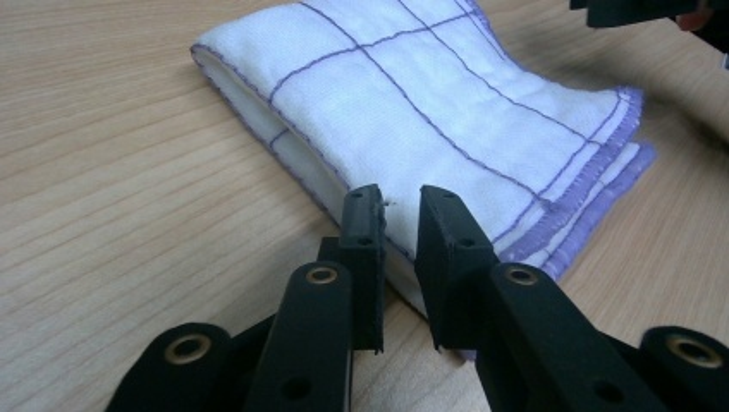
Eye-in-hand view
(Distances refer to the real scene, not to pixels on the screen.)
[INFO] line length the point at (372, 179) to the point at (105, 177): 3.2 inches
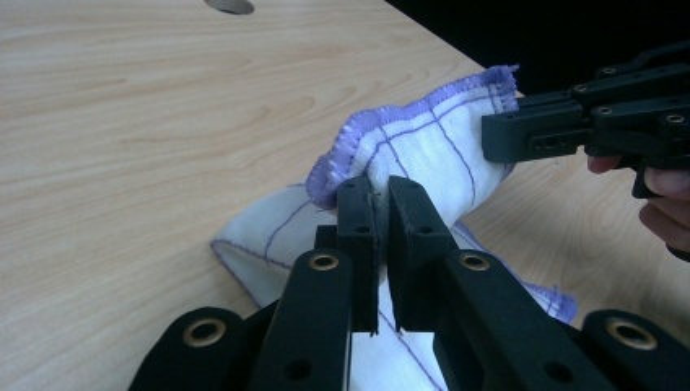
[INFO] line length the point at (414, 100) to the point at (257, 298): 9.6 inches
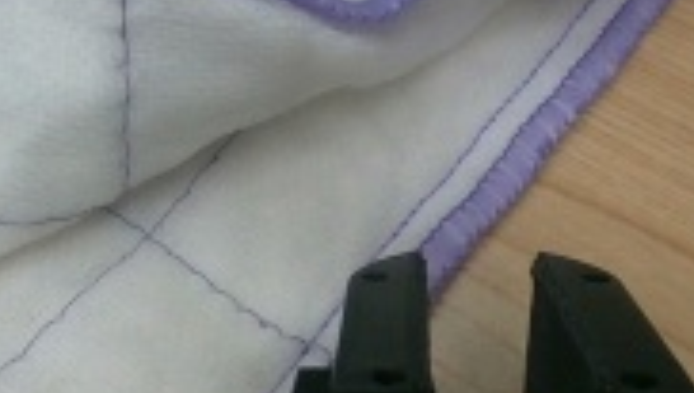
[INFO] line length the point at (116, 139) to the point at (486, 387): 2.6 inches
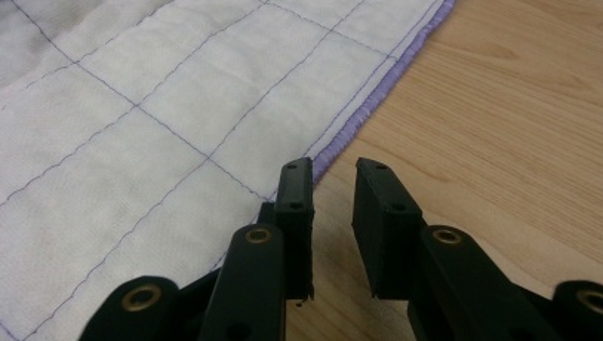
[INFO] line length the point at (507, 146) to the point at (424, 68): 2.2 inches
